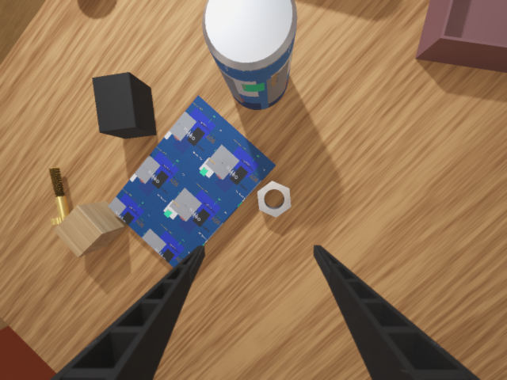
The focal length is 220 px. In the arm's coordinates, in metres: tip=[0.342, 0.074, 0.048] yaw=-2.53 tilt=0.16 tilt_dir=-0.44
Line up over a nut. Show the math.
Nut: at (274, 210)
Spot straight below the gripper: (266, 211)
Gap right in the image ≈ 0.009 m
Gap up in the image ≈ 0.001 m
Image right, in the arm's axes = (cos(yaw), sin(yaw)) = (cos(-2.53), sin(-2.53)) = (-0.819, -0.574)
Image up, in the arm's axes = (-sin(yaw), cos(yaw)) = (0.574, -0.819)
Move = gap right * image right + gap up * image up = 0.009 * (-0.819, -0.574) + 0.001 * (0.574, -0.819) = (-0.007, -0.006) m
Goal = tip + move = (0.342, 0.074) + (-0.007, -0.006) = (0.335, 0.068) m
Distance to move = sqrt((-0.007)^2 + (-0.006)^2) = 0.009 m
Lined up to begin with (within 0.02 m)? 0.009 < 0.02, so yes
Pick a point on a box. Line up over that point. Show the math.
Box: at (123, 106)
Spot straight below the gripper: (266, 211)
Gap right in the image ≈ -0.159 m
Gap up in the image ≈ 0.124 m
Image right, in the arm's axes = (cos(yaw), sin(yaw)) = (cos(-2.53), sin(-2.53)) = (-0.819, -0.574)
Image up, in the arm's axes = (-sin(yaw), cos(yaw)) = (0.574, -0.819)
Move = gap right * image right + gap up * image up = -0.159 * (-0.819, -0.574) + 0.124 * (0.574, -0.819) = (0.201, -0.010) m
Goal = tip + move = (0.342, 0.074) + (0.201, -0.010) = (0.543, 0.064) m
Distance to move = sqrt(0.201^2 + (-0.010)^2) = 0.201 m
Lined up to begin with (within 0.02 m)? 0.201 >= 0.02, so no
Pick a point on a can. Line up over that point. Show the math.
Can: at (252, 47)
Spot straight below the gripper: (266, 211)
Gap right in the image ≈ -0.007 m
Gap up in the image ≈ 0.140 m
Image right, in the arm's axes = (cos(yaw), sin(yaw)) = (cos(-2.53), sin(-2.53)) = (-0.819, -0.574)
Image up, in the arm's axes = (-sin(yaw), cos(yaw)) = (0.574, -0.819)
Move = gap right * image right + gap up * image up = -0.007 * (-0.819, -0.574) + 0.140 * (0.574, -0.819) = (0.086, -0.111) m
Goal = tip + move = (0.342, 0.074) + (0.086, -0.111) = (0.428, -0.037) m
Distance to move = sqrt(0.086^2 + (-0.111)^2) = 0.140 m
Lined up to begin with (within 0.02 m)? 0.140 >= 0.02, so no
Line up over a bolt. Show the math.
Bolt: at (59, 195)
Spot straight below the gripper: (266, 211)
Gap right in the image ≈ -0.275 m
Gap up in the image ≈ 0.021 m
Image right, in the arm's axes = (cos(yaw), sin(yaw)) = (cos(-2.53), sin(-2.53)) = (-0.819, -0.574)
Image up, in the arm's axes = (-sin(yaw), cos(yaw)) = (0.574, -0.819)
Move = gap right * image right + gap up * image up = -0.275 * (-0.819, -0.574) + 0.021 * (0.574, -0.819) = (0.237, 0.141) m
Goal = tip + move = (0.342, 0.074) + (0.237, 0.141) = (0.579, 0.215) m
Distance to move = sqrt(0.237^2 + 0.141^2) = 0.276 m
Lined up to begin with (within 0.02 m)? 0.276 >= 0.02, so no
